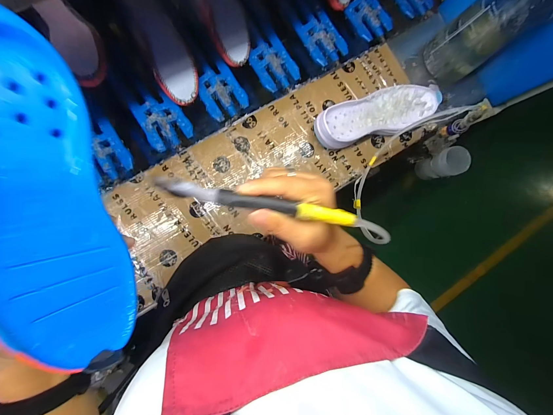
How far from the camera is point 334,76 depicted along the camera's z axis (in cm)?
56.9

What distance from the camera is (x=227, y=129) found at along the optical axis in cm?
52.5

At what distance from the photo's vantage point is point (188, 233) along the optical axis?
1.649 ft

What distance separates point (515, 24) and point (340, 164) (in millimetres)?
428

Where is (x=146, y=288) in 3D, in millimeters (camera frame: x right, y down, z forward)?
(-247, 154, 481)

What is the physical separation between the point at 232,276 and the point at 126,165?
347 mm

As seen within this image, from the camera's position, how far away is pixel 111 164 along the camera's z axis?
0.52 m

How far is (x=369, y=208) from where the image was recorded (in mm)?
1293

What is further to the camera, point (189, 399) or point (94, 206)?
point (94, 206)

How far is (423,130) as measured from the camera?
59.8 centimetres

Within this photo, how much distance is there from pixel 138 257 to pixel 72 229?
0.30 m

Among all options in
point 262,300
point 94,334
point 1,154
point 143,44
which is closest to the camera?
point 1,154

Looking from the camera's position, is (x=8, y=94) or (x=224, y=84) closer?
(x=8, y=94)

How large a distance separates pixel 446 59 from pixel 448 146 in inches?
8.64

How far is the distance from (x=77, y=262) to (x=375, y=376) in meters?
0.26

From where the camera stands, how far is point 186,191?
20.7cm

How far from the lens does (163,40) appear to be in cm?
49.5

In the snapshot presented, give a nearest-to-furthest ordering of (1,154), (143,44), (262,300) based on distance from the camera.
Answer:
(1,154) → (262,300) → (143,44)

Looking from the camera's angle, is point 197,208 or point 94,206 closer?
point 94,206

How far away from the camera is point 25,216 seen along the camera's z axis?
7.27 inches

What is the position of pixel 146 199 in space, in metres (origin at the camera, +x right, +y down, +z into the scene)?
(-0.255, -0.015, 0.495)

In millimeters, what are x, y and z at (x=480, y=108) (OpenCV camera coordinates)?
(379, -184, 468)

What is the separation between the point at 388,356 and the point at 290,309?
0.305 feet
